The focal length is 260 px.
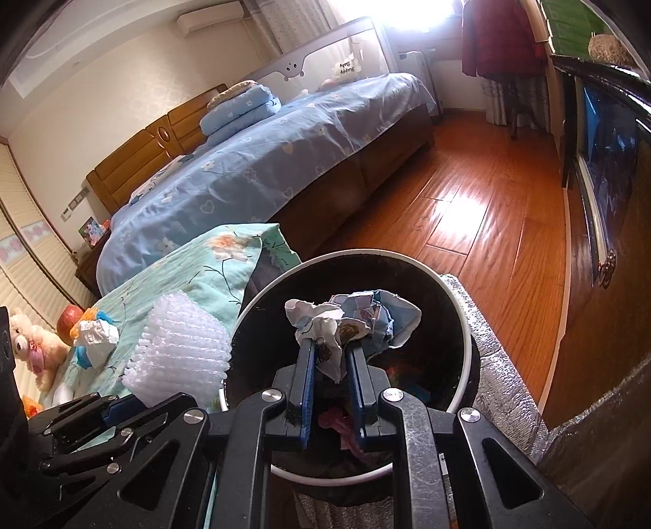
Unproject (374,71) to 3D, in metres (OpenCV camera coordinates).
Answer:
(0.318, -1.280, 1.325)

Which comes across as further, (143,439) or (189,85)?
(189,85)

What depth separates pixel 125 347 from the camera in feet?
0.832

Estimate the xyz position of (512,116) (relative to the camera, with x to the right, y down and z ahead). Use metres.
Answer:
(1.349, -1.108, 1.267)

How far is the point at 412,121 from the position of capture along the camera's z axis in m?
1.188

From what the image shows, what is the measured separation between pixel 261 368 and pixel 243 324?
47 mm

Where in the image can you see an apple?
(71, 322)

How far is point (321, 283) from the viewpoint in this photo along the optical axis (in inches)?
10.29

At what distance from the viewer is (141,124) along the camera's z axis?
1.788 m

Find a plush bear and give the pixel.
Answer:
(31, 348)

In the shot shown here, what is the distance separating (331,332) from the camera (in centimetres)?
11.0

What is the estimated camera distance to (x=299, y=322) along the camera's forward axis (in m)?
0.133

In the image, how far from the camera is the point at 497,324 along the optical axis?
1.820ft

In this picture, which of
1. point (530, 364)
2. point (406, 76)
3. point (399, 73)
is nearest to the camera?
point (530, 364)

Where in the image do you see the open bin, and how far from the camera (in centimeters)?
[464,327], 15.0 centimeters

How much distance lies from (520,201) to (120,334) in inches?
51.90

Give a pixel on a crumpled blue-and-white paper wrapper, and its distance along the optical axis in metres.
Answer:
[356, 319], 0.118 metres

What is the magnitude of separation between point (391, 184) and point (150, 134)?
2313mm

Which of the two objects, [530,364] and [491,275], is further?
[491,275]

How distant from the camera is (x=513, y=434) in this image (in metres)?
0.221
